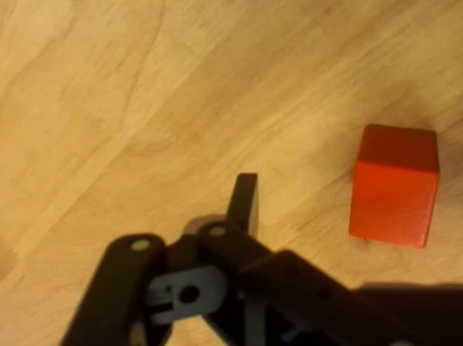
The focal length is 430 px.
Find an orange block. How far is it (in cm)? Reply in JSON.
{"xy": [393, 204], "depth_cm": 15.1}
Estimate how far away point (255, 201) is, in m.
0.140
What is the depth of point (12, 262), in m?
0.282
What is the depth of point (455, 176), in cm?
17.5
